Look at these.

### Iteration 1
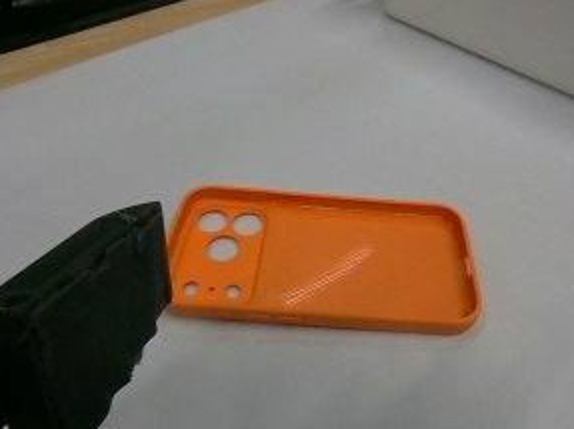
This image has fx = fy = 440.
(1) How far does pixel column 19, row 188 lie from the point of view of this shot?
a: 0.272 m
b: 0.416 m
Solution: a

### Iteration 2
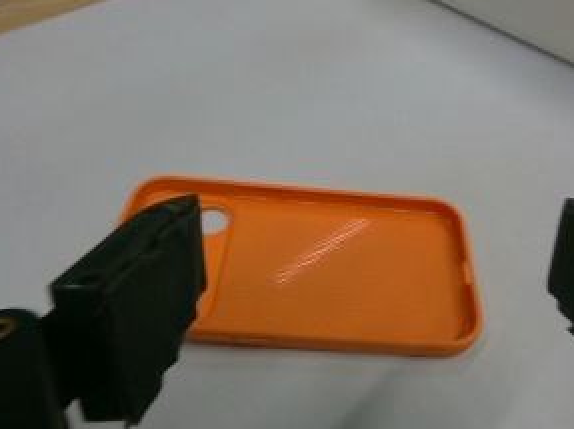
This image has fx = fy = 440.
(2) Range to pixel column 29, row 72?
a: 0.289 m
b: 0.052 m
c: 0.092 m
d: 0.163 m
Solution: a
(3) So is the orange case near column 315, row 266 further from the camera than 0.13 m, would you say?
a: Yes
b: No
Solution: a
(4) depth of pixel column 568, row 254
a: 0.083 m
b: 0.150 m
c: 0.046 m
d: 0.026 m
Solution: a
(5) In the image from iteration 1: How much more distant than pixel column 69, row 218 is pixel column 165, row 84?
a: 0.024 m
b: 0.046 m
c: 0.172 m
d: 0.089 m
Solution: d
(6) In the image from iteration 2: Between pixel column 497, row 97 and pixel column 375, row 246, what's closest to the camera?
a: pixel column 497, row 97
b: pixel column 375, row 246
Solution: b
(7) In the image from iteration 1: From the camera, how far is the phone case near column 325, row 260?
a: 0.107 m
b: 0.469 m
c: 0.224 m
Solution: c
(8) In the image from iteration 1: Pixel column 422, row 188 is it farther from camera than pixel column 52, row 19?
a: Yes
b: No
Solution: b
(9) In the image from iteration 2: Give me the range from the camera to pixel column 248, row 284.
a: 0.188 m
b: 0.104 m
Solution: a
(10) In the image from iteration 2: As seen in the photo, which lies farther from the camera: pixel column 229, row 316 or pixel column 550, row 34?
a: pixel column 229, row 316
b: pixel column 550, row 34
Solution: b
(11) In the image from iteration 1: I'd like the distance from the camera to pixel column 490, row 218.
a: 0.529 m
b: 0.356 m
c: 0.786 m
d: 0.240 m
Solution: d
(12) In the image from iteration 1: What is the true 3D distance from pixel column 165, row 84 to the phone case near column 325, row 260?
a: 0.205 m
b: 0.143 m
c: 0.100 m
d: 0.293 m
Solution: a
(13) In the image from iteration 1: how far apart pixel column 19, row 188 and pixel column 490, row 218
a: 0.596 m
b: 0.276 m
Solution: b
